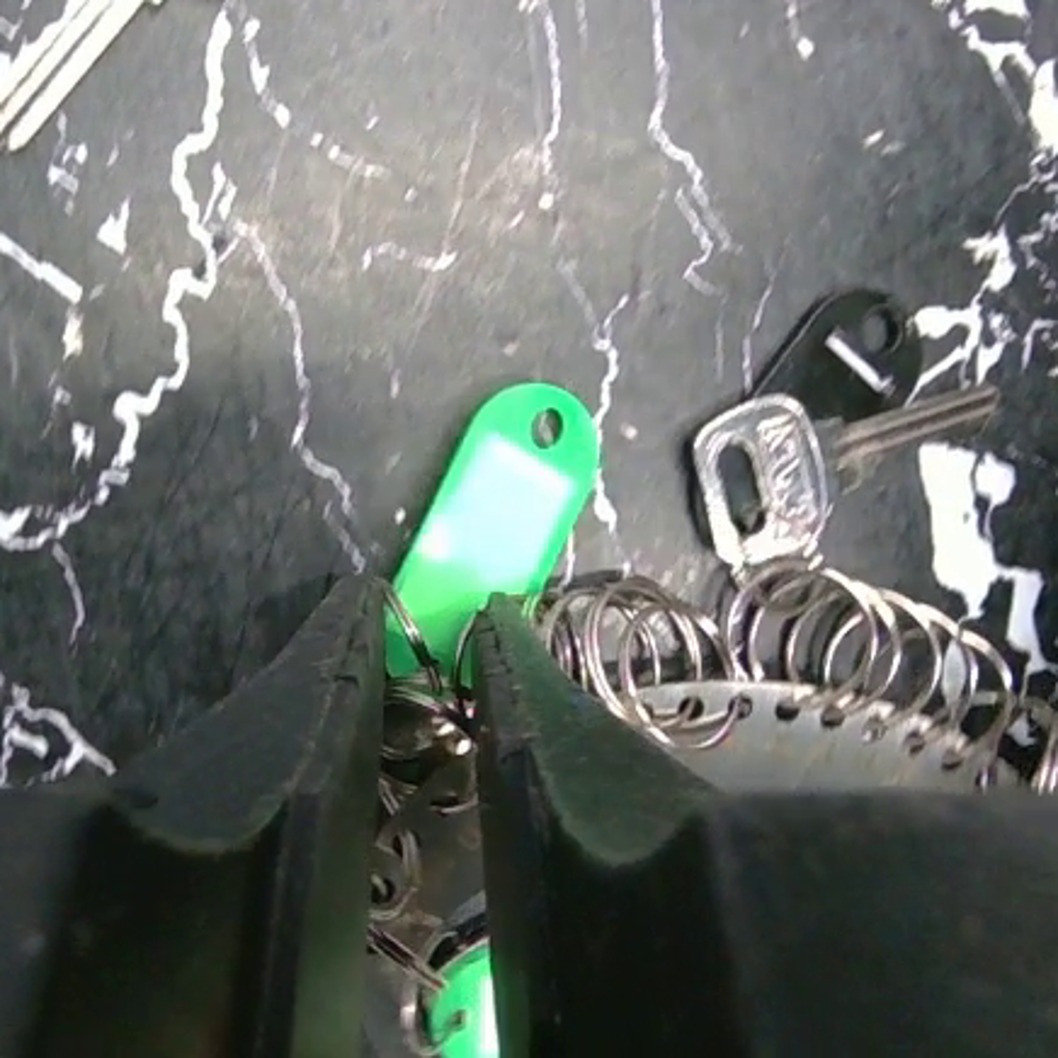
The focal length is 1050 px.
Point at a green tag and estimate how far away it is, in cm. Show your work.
Pixel: (522, 474)
Endpoints: (434, 656), (561, 391)
Apparent size = sqrt((561 - 434)**2 + (656 - 391)**2) = 294 px
Actual size ~ 4.2 cm
Depth = focal length * actual size / apparent size = 1050 * 4.2 / 294 = 15.0 cm
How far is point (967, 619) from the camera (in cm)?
17.5
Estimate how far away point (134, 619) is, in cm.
14.8
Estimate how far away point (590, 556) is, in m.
0.161
